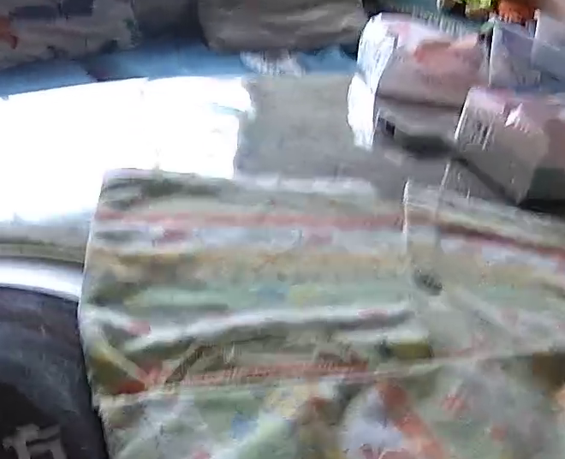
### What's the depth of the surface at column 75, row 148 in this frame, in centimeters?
39.9cm

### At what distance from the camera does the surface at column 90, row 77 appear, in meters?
1.522m

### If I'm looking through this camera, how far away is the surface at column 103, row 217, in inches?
12.7in

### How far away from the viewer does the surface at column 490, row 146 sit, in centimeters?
46.3cm

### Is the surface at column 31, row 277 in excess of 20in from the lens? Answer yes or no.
no

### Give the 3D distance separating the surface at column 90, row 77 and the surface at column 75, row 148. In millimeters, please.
1219mm

